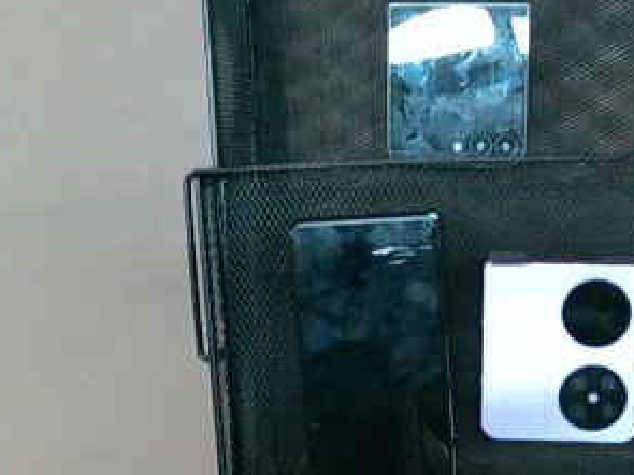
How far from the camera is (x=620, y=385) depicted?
0.368 m

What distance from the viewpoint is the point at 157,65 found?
1.768 feet

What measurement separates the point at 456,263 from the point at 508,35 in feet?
0.401

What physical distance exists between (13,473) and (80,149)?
22.4 centimetres

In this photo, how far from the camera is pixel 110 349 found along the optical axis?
0.562 metres

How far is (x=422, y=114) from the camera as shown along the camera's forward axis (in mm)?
438

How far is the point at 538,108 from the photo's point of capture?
499mm

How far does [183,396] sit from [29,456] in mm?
116

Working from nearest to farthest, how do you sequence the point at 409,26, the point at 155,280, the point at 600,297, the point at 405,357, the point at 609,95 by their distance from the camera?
the point at 600,297, the point at 405,357, the point at 409,26, the point at 609,95, the point at 155,280

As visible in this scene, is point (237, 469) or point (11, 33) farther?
point (11, 33)

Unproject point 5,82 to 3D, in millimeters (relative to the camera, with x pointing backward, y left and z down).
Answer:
(-556, 193, -96)

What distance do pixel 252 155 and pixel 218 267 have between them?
0.295 feet

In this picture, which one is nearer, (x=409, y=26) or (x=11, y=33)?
(x=409, y=26)

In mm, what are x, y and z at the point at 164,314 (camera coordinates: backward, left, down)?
(-553, 97, 51)

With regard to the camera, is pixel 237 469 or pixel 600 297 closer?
pixel 600 297

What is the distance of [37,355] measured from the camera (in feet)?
1.871

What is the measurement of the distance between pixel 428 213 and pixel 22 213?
0.295m

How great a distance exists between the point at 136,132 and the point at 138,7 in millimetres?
76

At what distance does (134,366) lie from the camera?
1.837ft

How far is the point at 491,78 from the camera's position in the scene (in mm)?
427

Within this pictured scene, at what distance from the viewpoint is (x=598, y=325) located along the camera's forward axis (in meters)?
0.368

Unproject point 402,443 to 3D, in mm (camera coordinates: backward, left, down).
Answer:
(-399, -42, 101)

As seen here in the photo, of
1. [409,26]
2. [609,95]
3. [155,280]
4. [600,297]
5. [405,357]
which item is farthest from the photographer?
[155,280]
